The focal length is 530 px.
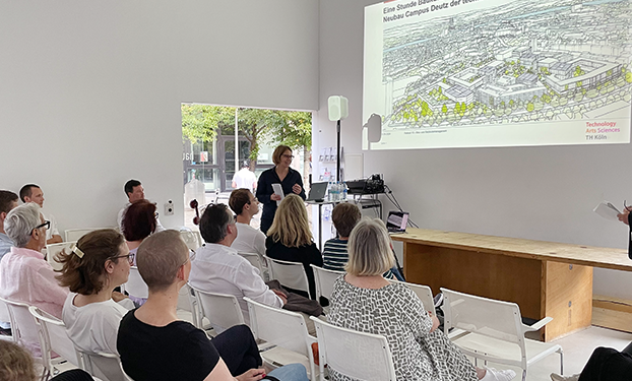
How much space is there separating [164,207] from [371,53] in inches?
135

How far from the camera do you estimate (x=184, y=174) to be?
7.22 meters

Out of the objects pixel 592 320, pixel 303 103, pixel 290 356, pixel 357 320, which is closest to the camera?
pixel 357 320

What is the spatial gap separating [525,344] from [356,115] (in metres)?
5.11

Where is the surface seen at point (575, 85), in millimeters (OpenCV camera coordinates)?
(2553, -1029, 5218)

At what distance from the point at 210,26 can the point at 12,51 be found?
7.66ft

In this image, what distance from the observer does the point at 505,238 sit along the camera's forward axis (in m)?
5.05

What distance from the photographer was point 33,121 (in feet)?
19.4

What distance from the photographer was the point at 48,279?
292cm

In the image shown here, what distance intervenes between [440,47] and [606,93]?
2041mm

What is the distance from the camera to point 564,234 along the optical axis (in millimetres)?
5382

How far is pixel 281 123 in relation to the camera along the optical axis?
9246 millimetres

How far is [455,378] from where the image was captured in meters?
2.38

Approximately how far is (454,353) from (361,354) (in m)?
0.51

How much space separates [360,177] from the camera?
751 cm

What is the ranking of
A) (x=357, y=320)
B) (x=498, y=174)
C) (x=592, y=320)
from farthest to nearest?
(x=498, y=174)
(x=592, y=320)
(x=357, y=320)

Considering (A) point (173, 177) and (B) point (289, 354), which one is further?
(A) point (173, 177)

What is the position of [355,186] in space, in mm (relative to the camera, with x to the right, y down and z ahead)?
(500, -52, 6809)

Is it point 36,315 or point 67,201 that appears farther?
point 67,201

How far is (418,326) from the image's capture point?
2.32 m

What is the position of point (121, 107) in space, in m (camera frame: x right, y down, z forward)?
(-2.33, -1.00, 6.44)

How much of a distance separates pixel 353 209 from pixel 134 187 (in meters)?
3.52

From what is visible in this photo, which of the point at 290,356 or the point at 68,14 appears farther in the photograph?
the point at 68,14
